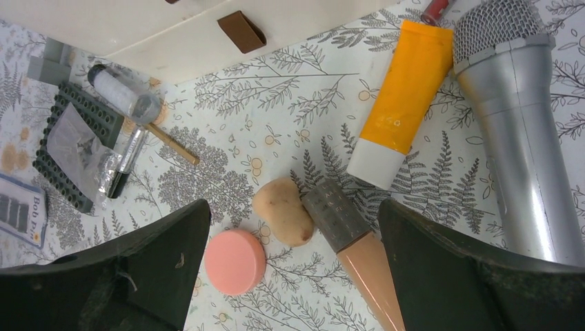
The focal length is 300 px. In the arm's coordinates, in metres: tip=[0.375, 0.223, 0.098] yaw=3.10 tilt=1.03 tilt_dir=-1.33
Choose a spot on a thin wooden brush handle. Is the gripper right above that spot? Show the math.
Thin wooden brush handle: at (194, 160)
Going straight down, the gripper lands at: (333, 202)
Offset right in the image ≈ -0.147 m
Offset up in the image ≈ 0.040 m
Image right, in the arm's axes = (cos(yaw), sin(yaw)) = (cos(3.10), sin(3.10)) = (-0.999, 0.042)
Image up, in the arm's axes = (-sin(yaw), cos(yaw)) = (-0.042, -0.999)
Move = offset right × image right + offset up × image up = -0.147 × (-0.999, 0.042) + 0.040 × (-0.042, -0.999) = (0.145, -0.046) m
New position = tip + move = (0.375, 0.223) + (0.145, -0.046) = (0.520, 0.177) m
Distance to move = √(0.145² + (-0.046)²) = 0.152 m
Lined up (within 0.02 m)? 0.152 ≥ 0.02, so no
